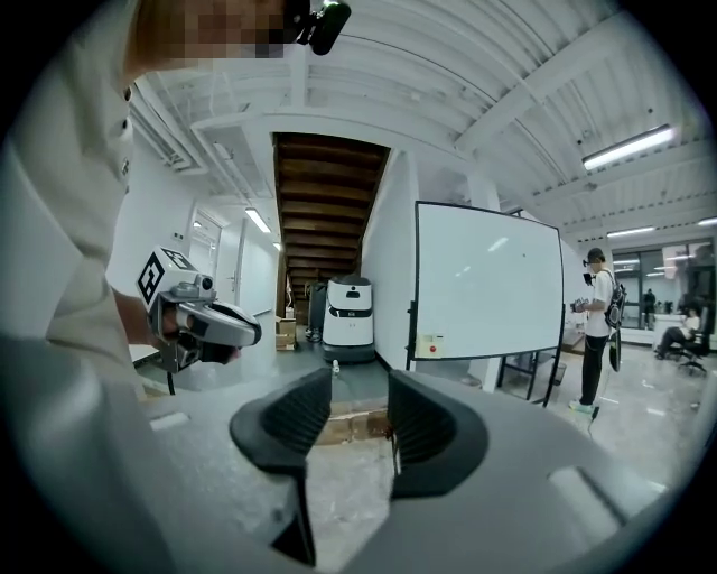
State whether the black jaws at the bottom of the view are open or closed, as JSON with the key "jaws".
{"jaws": "open"}
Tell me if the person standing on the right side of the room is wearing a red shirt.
No, the shirt is white.
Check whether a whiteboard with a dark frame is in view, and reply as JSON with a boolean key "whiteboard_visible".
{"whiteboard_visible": true}
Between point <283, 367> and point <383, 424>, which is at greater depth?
Of point <283, 367> and point <383, 424>, the one sitting further away is point <283, 367>.
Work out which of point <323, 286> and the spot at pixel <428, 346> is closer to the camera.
From the camera's viewpoint, the closer of point <323, 286> and the spot at pixel <428, 346> is the spot at pixel <428, 346>.
